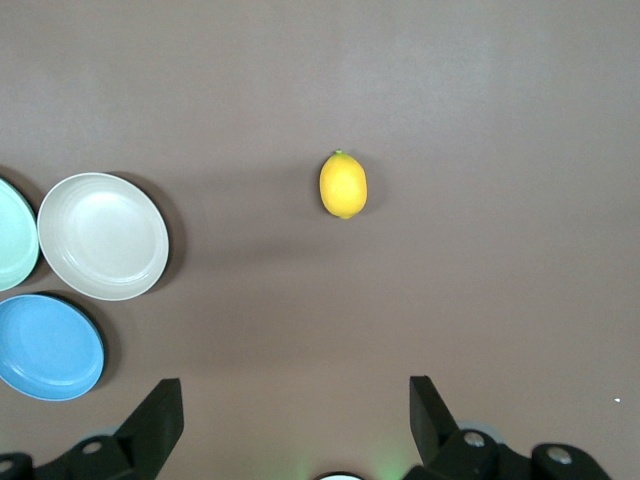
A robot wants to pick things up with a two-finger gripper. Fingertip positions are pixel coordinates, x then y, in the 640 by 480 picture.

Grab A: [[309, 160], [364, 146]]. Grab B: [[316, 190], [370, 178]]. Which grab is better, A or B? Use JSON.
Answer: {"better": "B", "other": "slips"}

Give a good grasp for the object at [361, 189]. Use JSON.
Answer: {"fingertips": [[314, 182], [373, 184]]}

